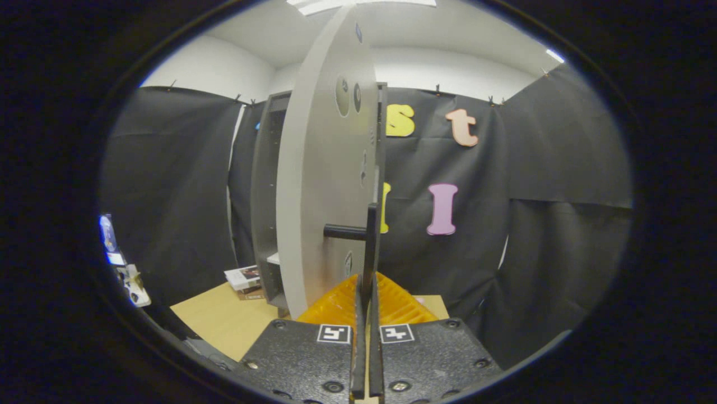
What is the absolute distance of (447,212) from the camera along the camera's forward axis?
2.925 ft

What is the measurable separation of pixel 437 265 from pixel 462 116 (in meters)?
0.995

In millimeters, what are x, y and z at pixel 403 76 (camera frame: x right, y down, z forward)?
(268, -1037, 914)

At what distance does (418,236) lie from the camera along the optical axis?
3.059ft

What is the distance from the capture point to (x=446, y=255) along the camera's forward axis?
2.985ft

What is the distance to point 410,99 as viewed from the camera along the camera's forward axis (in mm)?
890

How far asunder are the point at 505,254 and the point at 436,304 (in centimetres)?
50.4

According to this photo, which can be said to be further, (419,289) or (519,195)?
(419,289)

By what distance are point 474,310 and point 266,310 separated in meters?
1.206

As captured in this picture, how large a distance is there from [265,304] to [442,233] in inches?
38.11

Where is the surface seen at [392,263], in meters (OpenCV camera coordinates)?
(0.158, 0.343, 0.968)

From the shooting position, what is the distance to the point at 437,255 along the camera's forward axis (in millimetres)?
919

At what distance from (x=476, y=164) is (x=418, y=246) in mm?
608

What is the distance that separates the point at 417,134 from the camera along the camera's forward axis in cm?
90.5

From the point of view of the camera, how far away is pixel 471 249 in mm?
873

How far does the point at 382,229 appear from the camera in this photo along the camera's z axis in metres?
0.968

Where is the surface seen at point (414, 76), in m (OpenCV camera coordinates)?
(0.350, -1.045, 0.897)

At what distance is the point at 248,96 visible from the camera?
3.722ft

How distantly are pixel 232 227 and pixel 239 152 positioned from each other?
0.628 meters

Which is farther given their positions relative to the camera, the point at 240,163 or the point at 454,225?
the point at 240,163
